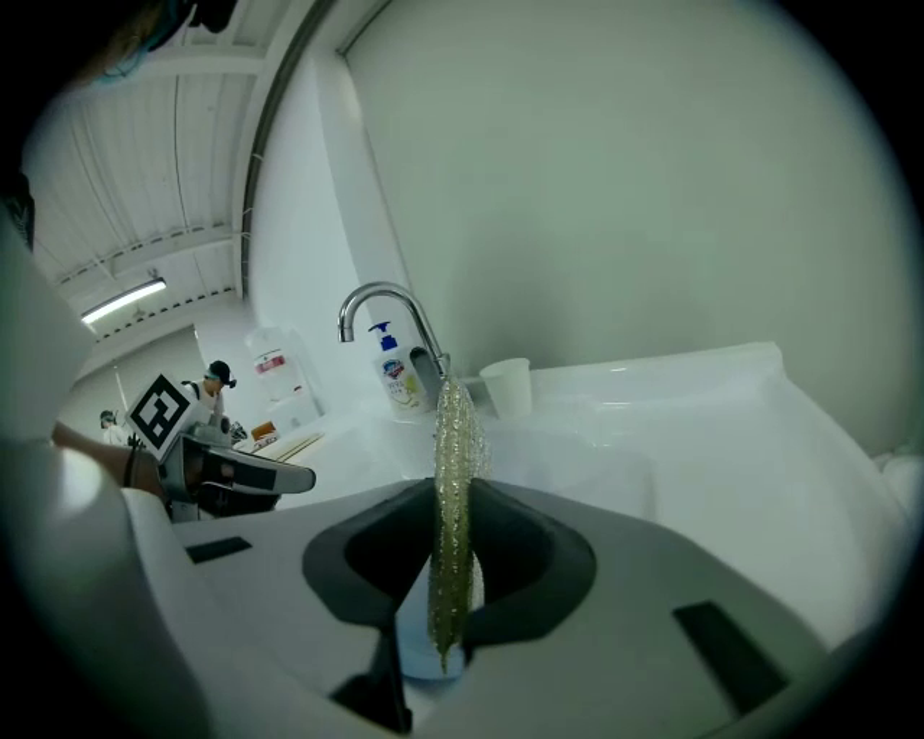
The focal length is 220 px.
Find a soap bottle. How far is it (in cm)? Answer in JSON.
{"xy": [393, 365], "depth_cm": 40.9}
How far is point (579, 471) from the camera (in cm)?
23.4
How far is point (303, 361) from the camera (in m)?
1.19
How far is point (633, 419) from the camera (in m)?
0.23
